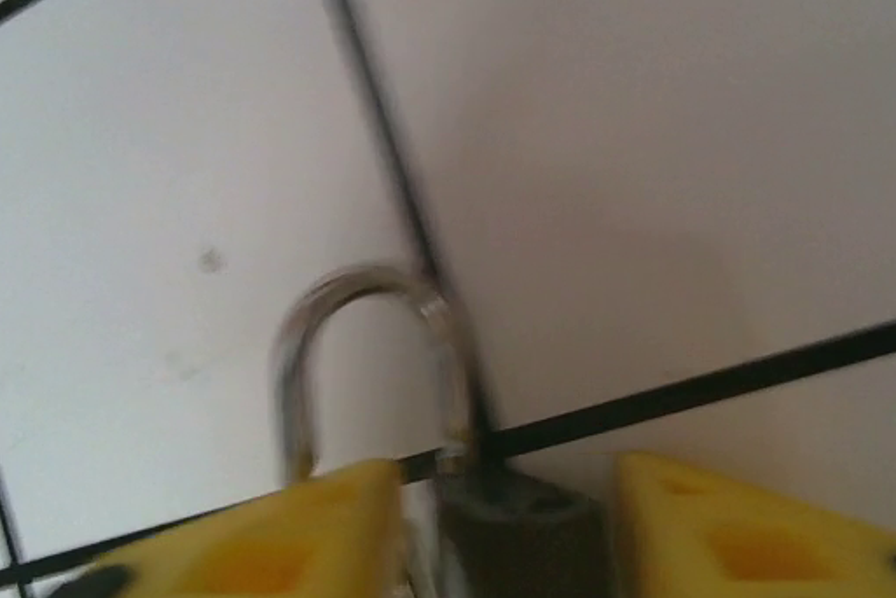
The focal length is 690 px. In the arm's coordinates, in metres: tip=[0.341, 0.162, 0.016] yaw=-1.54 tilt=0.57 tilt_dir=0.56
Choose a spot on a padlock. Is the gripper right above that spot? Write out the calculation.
Padlock: pixel (523, 567)
Spot straight below the gripper: (505, 493)
Offset right in the picture ~ 0.005 m
Offset up in the picture ~ -0.005 m
Picture right, in the arm's axes = (cos(yaw), sin(yaw)) = (cos(-1.54), sin(-1.54)) = (0.031, -1.000)
Picture up, in the arm's axes = (-sin(yaw), cos(yaw)) = (1.000, 0.031)
Move = offset right * picture right + offset up * picture up = 0.005 * (0.031, -1.000) + (-0.005) * (1.000, 0.031) = (-0.005, -0.005) m
Goal = tip + move = (0.341, 0.162) + (-0.005, -0.005) = (0.336, 0.157) m
Distance to move = sqrt((-0.005)**2 + (-0.005)**2) = 0.007 m
Lined up (within 0.02 m)? 0.007 < 0.02, so yes
